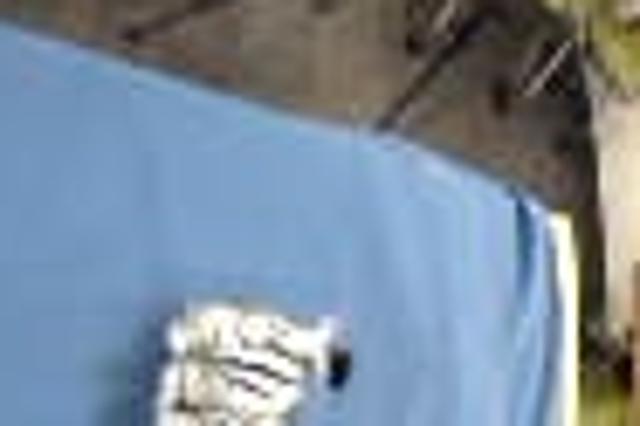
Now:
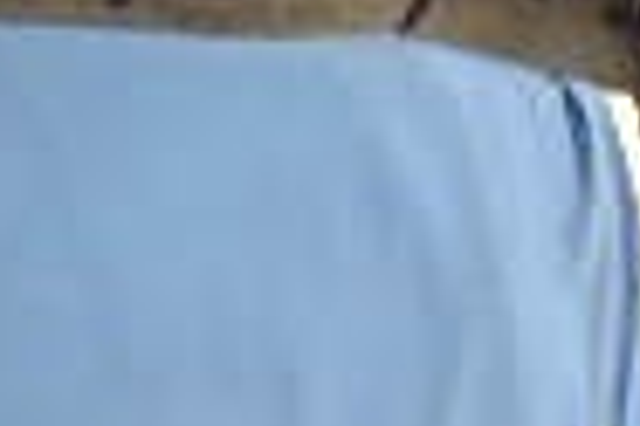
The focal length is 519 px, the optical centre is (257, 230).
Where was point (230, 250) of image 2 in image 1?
[264, 278]
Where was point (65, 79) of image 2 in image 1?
[166, 115]
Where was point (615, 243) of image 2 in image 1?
[541, 334]
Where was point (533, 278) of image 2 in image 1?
[473, 346]
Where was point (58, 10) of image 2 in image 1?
[76, 32]
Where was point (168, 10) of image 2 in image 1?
[177, 58]
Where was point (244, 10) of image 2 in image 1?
[242, 73]
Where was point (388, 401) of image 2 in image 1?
[357, 422]
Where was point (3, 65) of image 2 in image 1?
[120, 91]
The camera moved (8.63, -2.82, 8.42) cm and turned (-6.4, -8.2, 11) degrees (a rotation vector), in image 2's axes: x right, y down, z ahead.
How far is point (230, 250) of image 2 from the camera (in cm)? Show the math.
Match in image 1: (264, 278)
Lens distortion: small
Corrected for the turn = (264, 278) rotated by (6.4, 8.2, -11) degrees = (342, 211)
Shift in x = 342 - 230 = 112 px
Pixels from centre = 342 - 257 = 85 px
Depth = (focal length × move right - pixels from centre × move ahead) / shift = (519 × 8.63 - 85 × 8.42) / 112 = (4478.97 - 715.7) / 112 = 3763.27 / 112 = 33.6 cm
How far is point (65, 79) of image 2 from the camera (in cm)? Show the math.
Match in image 1: (166, 115)
Lens distortion: too large to triangulate
Depth by eye ≈ 31.0 cm
